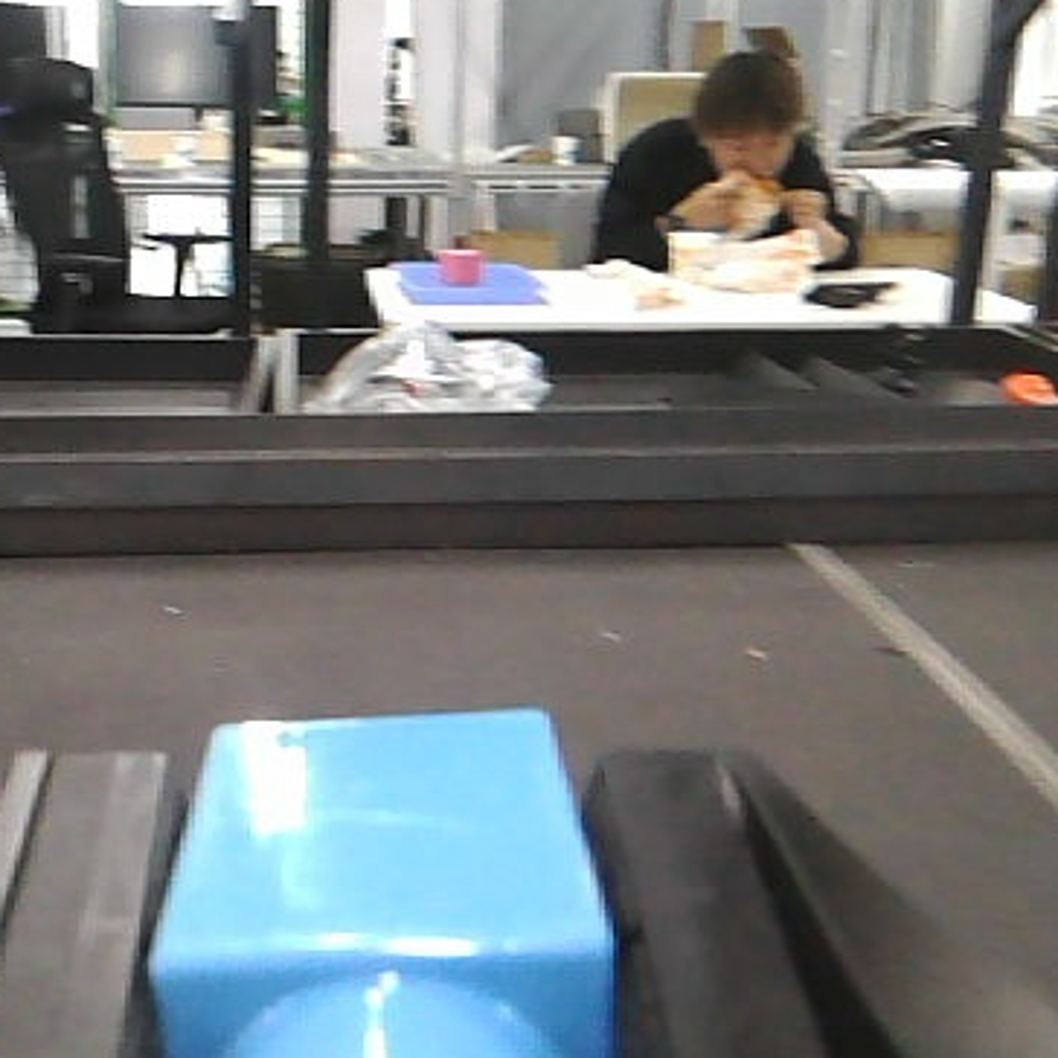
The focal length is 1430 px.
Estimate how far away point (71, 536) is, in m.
1.07
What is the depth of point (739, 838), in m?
0.10
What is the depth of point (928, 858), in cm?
69.4
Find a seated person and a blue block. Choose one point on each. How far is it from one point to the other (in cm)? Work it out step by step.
Seated person: pixel (728, 135), depth ~ 239.9 cm
Blue block: pixel (382, 882), depth ~ 9.0 cm
Gap across the image ~ 82.2 cm
Depth gap = 239.9 - 9.0 = 230.9 cm
Straight-line distance = sqrt(gap across the image**2 + depth gap**2) = sqrt(82.2**2 + 230.9**2) = 245.1 cm
